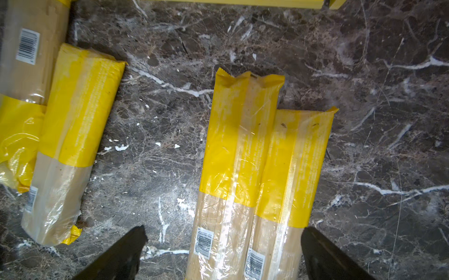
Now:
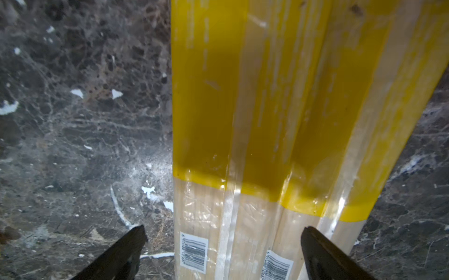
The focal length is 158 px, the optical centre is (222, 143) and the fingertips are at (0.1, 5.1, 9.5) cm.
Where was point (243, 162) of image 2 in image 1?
[235, 185]
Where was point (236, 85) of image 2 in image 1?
[234, 149]
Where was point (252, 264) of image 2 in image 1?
[239, 251]
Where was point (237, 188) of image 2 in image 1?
[232, 200]
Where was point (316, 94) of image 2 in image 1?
[270, 155]
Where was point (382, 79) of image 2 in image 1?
[297, 152]
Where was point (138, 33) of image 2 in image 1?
[193, 122]
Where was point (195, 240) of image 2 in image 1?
[205, 232]
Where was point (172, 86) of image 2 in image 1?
[206, 145]
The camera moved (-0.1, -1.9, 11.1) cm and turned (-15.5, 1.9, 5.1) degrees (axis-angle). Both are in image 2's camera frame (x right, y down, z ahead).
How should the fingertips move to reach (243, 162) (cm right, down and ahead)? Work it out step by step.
Match in image 1: (235, 185)
Lens distortion: small, but non-square pixels can throw off triangulation
Depth by eye: about 9.9 cm
Right of the camera = (x - centre x) * depth / focal length = (243 - 222) * 9.9 / 158 = 1.3 cm
Down from the camera = (y - centre y) * depth / focal length = (162 - 143) * 9.9 / 158 = 1.2 cm
From the fingertips = (right, down, depth) - fingertips = (1.3, 1.2, 9.9) - (0.1, 5.1, 9.5) = (1.2, -3.9, 0.4) cm
Between the fingers? no
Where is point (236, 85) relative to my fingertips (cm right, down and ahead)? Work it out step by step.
Match in image 1: (234, 149)
Lens distortion: small, but non-square pixels can throw off triangulation
Depth by eye: about 8.6 cm
Right of the camera: about 0.8 cm
Down from the camera: about -2.9 cm
From the fingertips = (right, down, depth) - fingertips = (0.8, -2.9, 8.6) - (0.1, 5.1, 9.5) = (0.7, -8.0, -0.9) cm
Between the fingers? no
